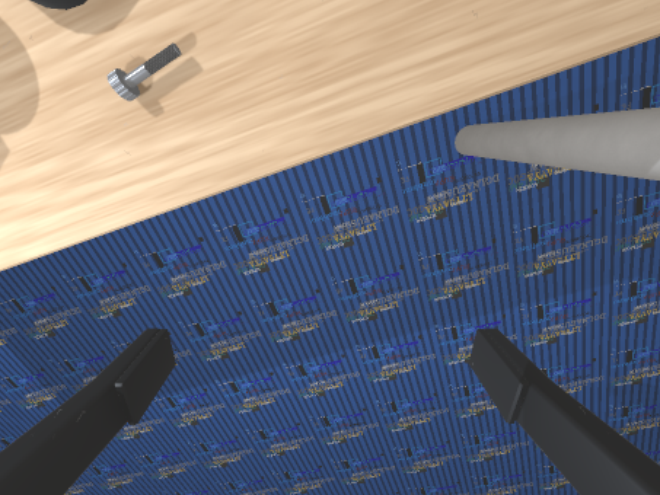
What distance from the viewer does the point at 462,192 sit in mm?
1011

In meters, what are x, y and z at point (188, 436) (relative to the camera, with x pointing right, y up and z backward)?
(-0.733, -0.984, -1.466)

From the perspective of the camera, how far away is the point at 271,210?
3.421ft

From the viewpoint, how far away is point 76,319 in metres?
1.223

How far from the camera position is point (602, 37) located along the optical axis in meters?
0.206

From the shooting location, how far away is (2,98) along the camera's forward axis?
0.225 m

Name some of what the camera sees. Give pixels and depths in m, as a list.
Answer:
- bolt (140, 74): 0.206 m

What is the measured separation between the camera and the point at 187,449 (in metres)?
1.502

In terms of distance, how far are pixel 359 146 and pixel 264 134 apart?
30.94 inches

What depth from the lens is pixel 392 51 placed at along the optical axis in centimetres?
21.1

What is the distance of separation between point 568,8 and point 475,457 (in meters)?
1.896

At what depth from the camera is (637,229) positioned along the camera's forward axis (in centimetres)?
104.5

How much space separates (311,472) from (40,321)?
150.8 cm

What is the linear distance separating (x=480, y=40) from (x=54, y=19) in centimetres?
29.7

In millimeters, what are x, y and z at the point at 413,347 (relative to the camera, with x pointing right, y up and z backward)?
(361, -433, -1242)
